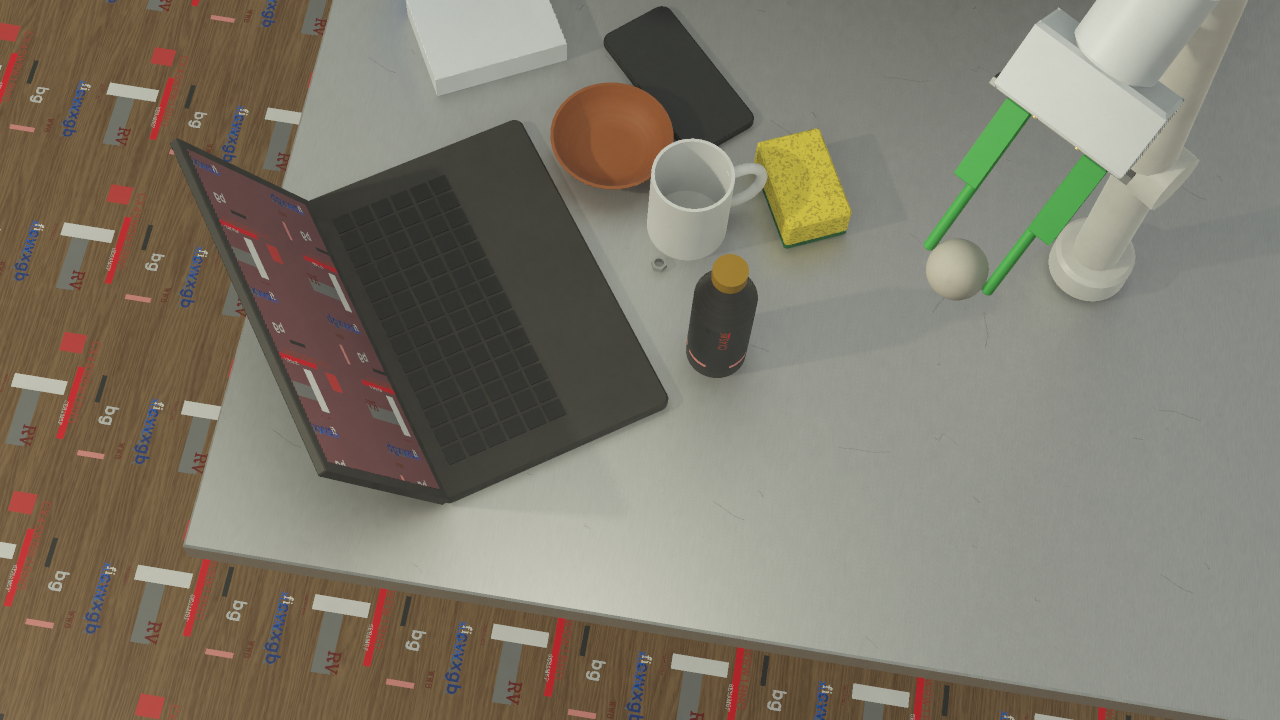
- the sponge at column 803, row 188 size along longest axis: 0.1 m.
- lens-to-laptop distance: 1.6 m.
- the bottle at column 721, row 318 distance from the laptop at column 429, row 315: 0.3 m.
